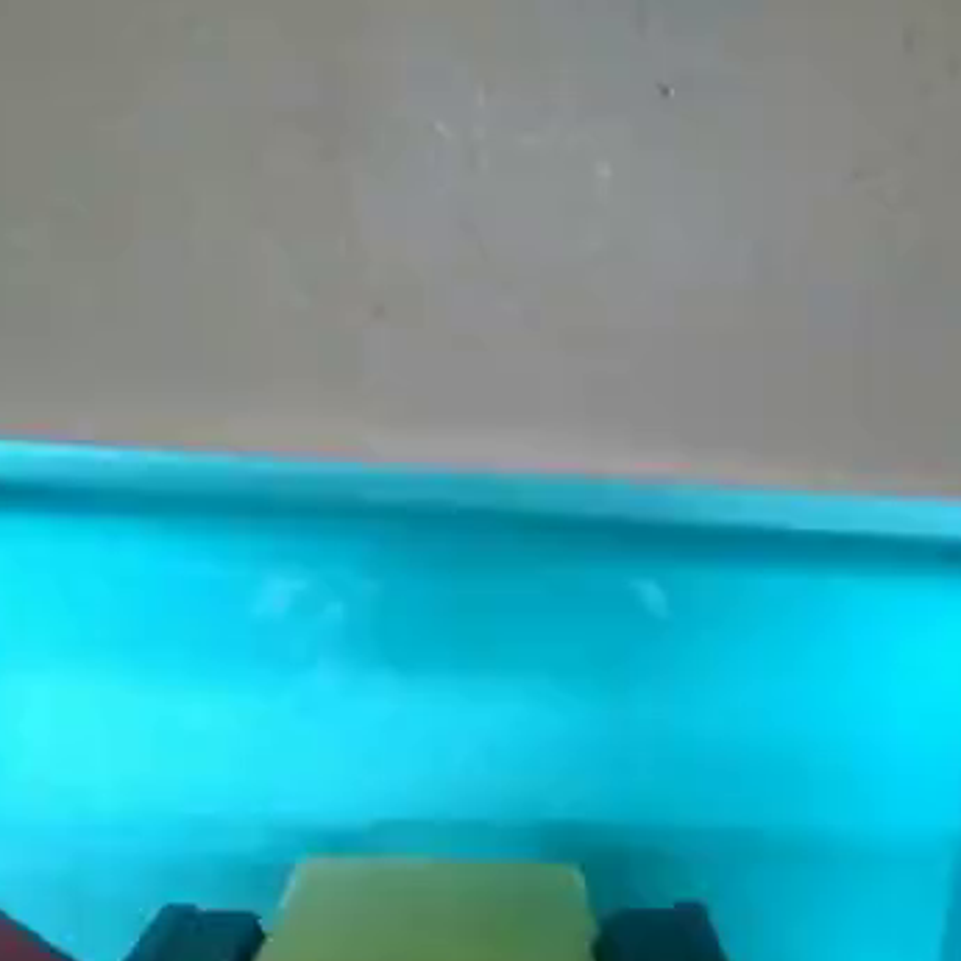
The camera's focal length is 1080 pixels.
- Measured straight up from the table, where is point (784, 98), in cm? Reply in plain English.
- It's 0.0cm up.
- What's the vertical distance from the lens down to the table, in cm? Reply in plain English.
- The camera is at 21.5cm.
